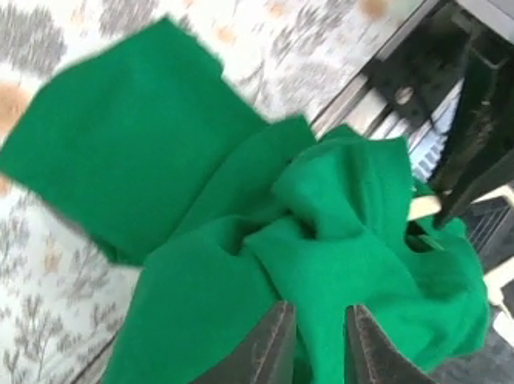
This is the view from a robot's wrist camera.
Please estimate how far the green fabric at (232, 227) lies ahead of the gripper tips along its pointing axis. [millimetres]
105 millimetres
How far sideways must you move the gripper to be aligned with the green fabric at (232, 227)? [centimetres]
left 4.0 centimetres
